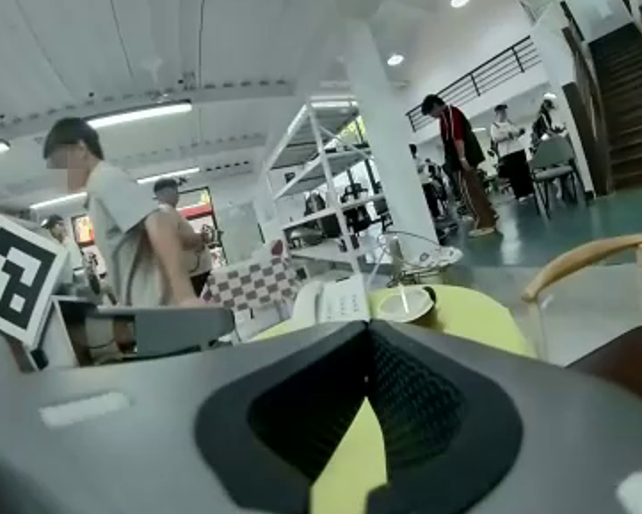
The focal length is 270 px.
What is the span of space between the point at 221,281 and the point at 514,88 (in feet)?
21.597

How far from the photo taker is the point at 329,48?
2.137 meters

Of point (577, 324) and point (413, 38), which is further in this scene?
point (413, 38)

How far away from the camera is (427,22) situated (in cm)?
501.1

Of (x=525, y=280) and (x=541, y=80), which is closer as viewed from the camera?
(x=525, y=280)

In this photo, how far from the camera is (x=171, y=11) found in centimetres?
144.5

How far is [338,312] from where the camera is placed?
1.835 feet

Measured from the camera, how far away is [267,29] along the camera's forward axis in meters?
1.942

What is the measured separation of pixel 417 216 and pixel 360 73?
4.186 feet

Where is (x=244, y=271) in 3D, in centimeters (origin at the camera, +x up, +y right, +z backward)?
(-11.6, -57.3, -206.3)

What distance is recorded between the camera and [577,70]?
1.798 metres

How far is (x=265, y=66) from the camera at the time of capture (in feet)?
8.444

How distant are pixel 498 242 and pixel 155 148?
5185 mm

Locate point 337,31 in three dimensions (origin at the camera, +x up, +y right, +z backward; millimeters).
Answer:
(2000, 74, -1870)

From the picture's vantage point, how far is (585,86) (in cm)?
187.5

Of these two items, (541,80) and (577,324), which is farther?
(541,80)

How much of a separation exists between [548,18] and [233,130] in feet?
17.283
